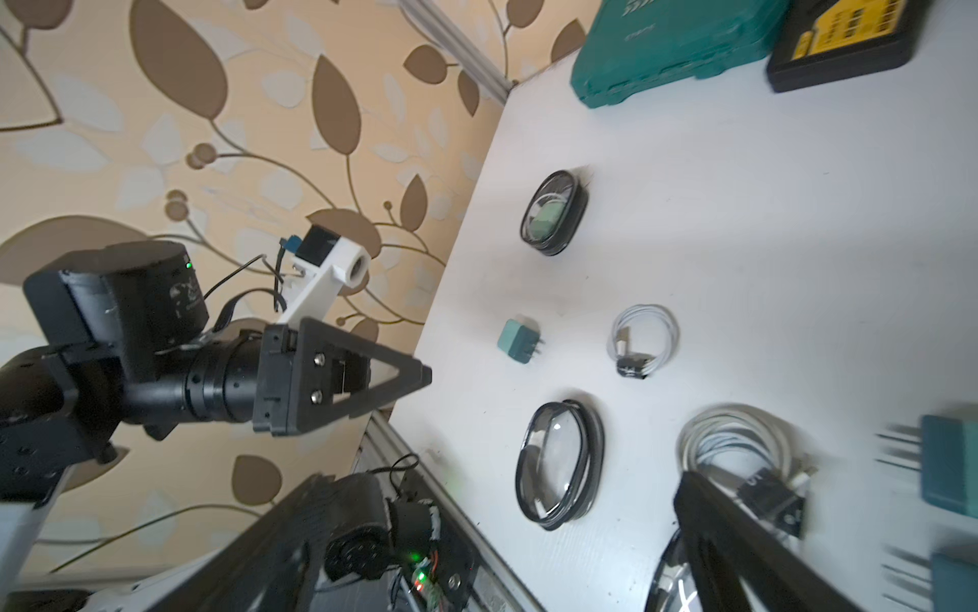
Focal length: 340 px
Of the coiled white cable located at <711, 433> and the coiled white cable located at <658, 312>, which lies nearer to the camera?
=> the coiled white cable located at <711, 433>
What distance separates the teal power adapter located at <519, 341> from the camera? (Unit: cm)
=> ~42.7 centimeters
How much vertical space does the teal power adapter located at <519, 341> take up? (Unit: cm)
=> ~2.7 centimeters
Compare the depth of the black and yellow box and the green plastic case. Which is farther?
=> the green plastic case
